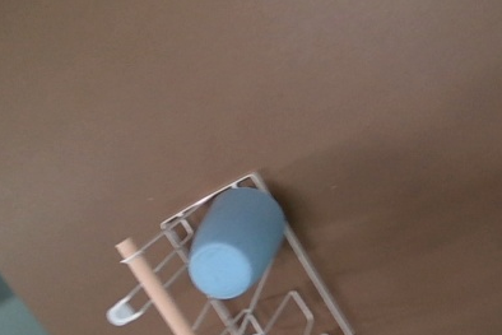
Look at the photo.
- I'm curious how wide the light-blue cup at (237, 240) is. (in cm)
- 7.0 centimetres
